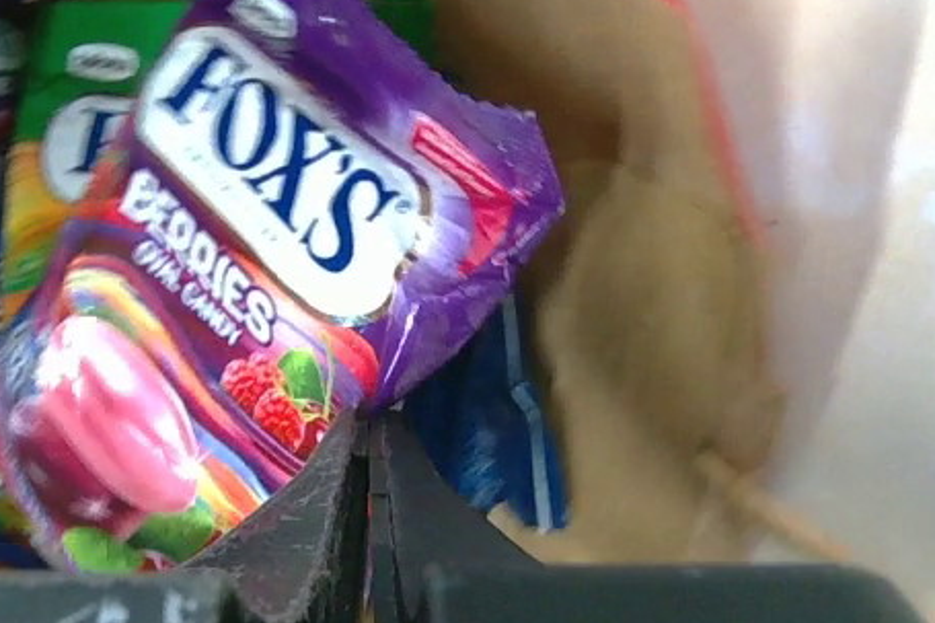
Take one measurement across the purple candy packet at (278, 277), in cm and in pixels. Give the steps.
Physical size ≈ 10.4 cm
Edges: (176, 526), (383, 24)
Apparent size = √((383 - 176)² + (526 - 24)²) = 543 px
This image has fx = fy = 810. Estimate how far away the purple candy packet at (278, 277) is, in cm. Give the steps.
Depth = focal length · physical size / apparent size = 810 · 10.4 / 543 = 15.5 cm
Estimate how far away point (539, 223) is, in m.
0.135
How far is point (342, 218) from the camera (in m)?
0.147
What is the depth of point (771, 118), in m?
0.129
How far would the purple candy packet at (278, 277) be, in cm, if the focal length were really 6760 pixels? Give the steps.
Depth = focal length · physical size / apparent size = 6760 · 10.4 / 543 = 129.5 cm
